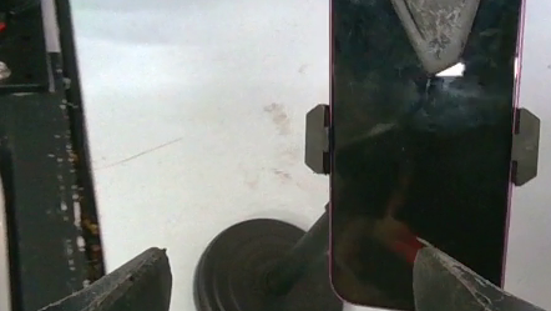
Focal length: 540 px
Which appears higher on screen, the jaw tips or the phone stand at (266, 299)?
the jaw tips

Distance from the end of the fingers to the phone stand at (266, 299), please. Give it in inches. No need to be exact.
10 inches

